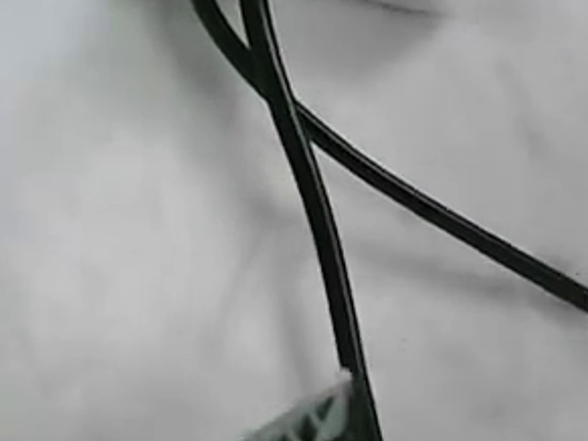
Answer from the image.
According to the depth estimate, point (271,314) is 17.5 cm from the camera.
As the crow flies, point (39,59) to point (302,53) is 5.3 cm.
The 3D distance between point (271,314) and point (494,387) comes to 4.4 cm.
